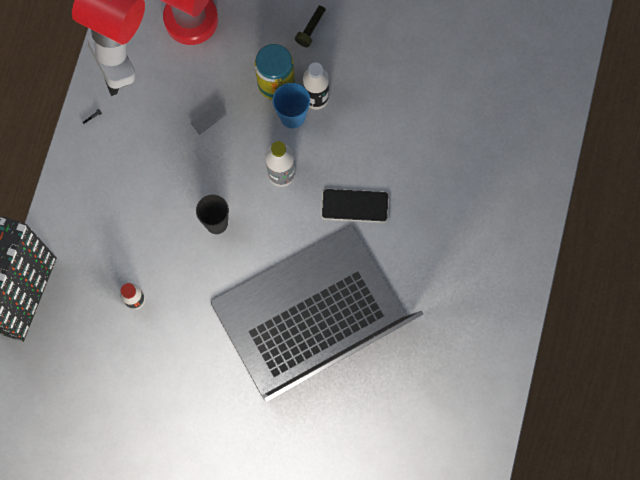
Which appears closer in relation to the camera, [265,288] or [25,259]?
[25,259]

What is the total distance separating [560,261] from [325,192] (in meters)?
1.065

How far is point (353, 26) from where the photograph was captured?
9.171 ft

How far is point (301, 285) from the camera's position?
8.646 ft

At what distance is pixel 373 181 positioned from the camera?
2.704 meters

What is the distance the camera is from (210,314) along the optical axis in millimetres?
2634

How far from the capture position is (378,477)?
2546mm

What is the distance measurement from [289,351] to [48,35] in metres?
1.562

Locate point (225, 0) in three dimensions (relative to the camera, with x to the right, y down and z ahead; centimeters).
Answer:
(-21.2, -53.8, 281.4)

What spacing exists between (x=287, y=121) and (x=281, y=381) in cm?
55.3

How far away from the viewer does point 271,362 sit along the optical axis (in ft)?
8.510

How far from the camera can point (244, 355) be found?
2599 mm

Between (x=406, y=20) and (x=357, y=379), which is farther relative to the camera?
(x=406, y=20)

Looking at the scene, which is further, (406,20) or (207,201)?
(406,20)

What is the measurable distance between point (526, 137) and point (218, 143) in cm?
67.1

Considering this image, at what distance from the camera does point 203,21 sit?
276.4 centimetres

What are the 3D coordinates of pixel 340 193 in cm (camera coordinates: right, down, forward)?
(4.4, -10.0, 268.9)
